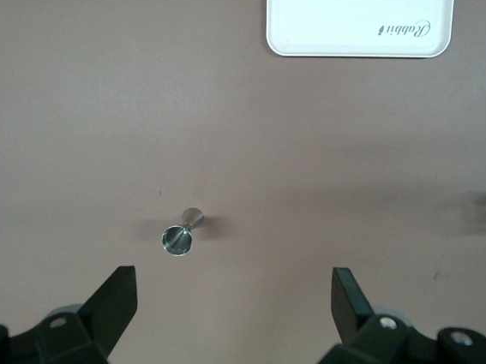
**Horizontal alignment with the jigger located at column 177, row 237 requires moving which way, left or right? Reply in plain English.**
To grasp the jigger located at column 177, row 237, the jaws have to slide left.

**How far is the jigger located at column 177, row 237 from me, looking through this camera? Reply in plain English.**
From where the picture was taken, the jigger located at column 177, row 237 is about 515 mm away.

